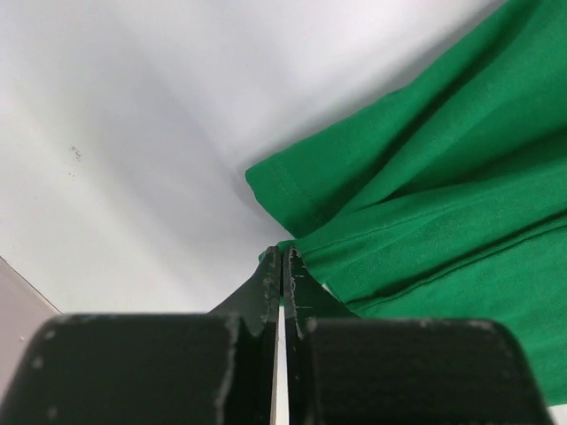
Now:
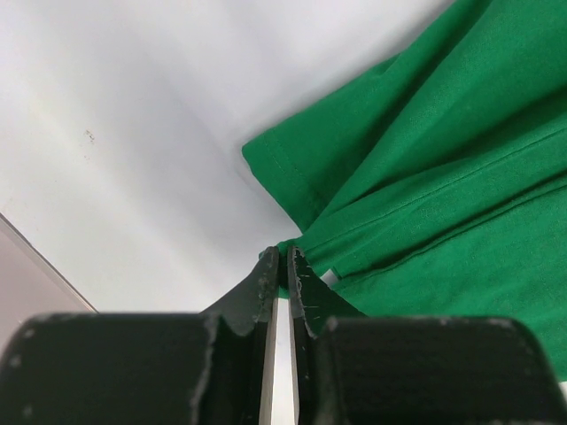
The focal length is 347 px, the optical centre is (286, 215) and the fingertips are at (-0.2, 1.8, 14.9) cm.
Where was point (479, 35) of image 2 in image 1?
[503, 66]
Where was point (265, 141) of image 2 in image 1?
[271, 166]
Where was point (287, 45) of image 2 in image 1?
[294, 67]
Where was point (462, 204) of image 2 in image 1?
[469, 235]
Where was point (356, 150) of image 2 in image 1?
[366, 174]
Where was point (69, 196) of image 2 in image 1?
[51, 213]
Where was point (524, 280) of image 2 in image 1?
[525, 309]
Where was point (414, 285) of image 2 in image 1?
[417, 313]
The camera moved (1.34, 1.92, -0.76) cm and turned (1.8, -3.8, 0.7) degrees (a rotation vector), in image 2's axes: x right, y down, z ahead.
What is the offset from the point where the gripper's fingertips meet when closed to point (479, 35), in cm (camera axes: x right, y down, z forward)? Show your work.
Match in image 1: (503, 66)
Lens distortion: small
With the camera's turn undone = (503, 66) rotated by (-1.8, 3.8, -0.7) degrees = (531, 70)
Parallax in x = 531 − 479 = 52 px
Pixels from centre = 531 − 286 = 245 px
Depth = (focal length × move right − pixels from centre × move ahead) / parallax = (347 × 1.34 − 245 × (-0.76)) / 52 = (464.98 − (-186.2)) / 52 = 651.18 / 52 = 12.5 cm
Right of the camera = (x − centre x) × depth / focal length = (479 − 286) × 12.5 / 347 = 7.0 cm
Down from the camera = (y − centre y) × depth / focal length = (35 − 215) × 12.5 / 347 = -6.5 cm
Offset = (right, down, depth) − fingertips = (7.0, -6.5, 12.5) − (-0.2, 1.8, 14.9) = (7.2, -8.3, -2.4) cm
Between the fingers? no
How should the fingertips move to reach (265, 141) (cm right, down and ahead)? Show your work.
Match in image 1: (271, 166)
Lens distortion: small
With the camera's turn undone = (271, 166) rotated by (-1.8, 3.8, -0.7) degrees = (294, 177)
Parallax in y = 177 − 141 = 36 px
Pixels from centre = 177 − 215 = -38 px
Depth = (focal length × move down − pixels from centre × move ahead) / parallax = (347 × 1.92 − (-38) × (-0.76)) / 36 = (666.24 − 28.88) / 36 = 637.36 / 36 = 17.7 cm
Right of the camera = (x − centre x) × depth / focal length = (265 − 286) × 17.7 / 347 = -1.1 cm
Down from the camera = (y − centre y) × depth / focal length = (141 − 215) × 17.7 / 347 = -3.8 cm
Offset = (right, down, depth) − fingertips = (-1.1, -3.8, 17.7) − (-0.2, 1.8, 14.9) = (-0.9, -5.6, 2.8) cm
Between the fingers? no
